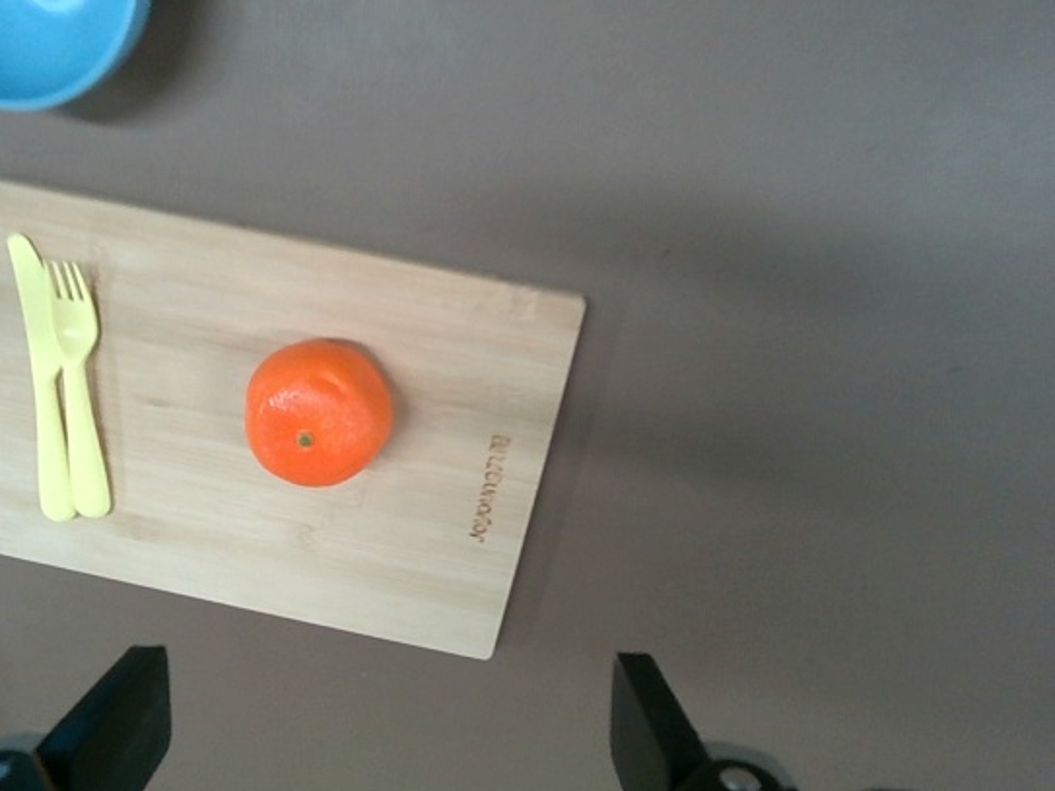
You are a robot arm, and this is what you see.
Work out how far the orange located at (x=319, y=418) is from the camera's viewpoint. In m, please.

roughly 0.371m

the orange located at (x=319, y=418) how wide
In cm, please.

roughly 7.3cm

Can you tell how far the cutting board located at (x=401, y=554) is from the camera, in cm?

roughly 45.9cm

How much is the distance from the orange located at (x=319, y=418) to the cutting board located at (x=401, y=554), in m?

roughly 0.127m

